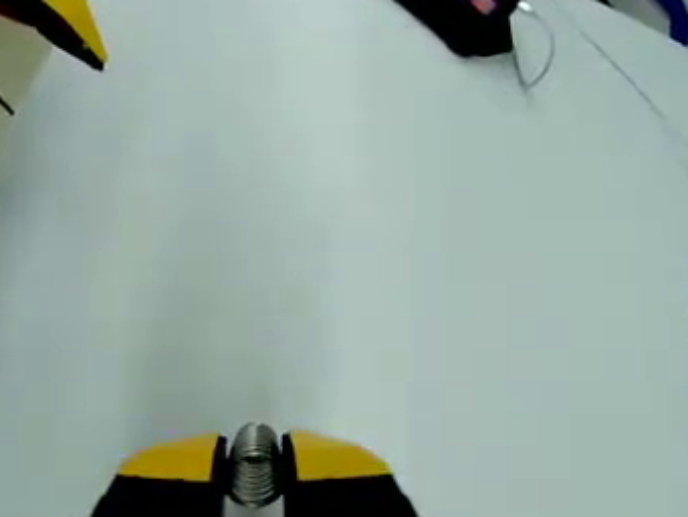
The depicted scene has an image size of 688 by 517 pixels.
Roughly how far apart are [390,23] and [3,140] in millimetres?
346

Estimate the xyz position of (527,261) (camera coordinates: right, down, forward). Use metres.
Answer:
(0.118, 0.003, 0.253)

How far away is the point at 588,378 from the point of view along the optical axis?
225 millimetres

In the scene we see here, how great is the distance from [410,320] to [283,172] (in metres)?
0.115

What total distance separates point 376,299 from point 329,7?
28.1 cm

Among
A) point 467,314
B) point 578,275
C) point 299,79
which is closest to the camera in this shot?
point 467,314

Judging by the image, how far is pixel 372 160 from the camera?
0.268 m

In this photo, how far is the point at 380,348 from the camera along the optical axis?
0.708 feet

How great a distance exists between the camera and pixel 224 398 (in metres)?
0.191

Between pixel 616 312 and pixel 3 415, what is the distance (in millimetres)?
380

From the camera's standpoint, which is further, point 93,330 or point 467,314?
point 467,314

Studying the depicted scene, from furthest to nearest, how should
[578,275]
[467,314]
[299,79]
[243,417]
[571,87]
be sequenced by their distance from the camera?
[571,87]
[299,79]
[578,275]
[467,314]
[243,417]

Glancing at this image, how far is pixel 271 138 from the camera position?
26.4 centimetres

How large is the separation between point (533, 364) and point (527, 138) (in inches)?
6.84

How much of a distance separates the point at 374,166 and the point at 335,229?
54mm

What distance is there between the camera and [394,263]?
0.238 meters

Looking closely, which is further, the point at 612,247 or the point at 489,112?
the point at 489,112

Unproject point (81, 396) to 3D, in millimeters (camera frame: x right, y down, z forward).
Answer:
(-128, 73, 176)

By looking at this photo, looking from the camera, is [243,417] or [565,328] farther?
[565,328]

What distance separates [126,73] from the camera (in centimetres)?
27.6

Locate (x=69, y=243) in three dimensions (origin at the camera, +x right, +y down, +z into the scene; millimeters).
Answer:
(-159, -7, 210)

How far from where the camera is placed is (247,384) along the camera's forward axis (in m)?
0.197

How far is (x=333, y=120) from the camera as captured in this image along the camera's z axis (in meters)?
0.279
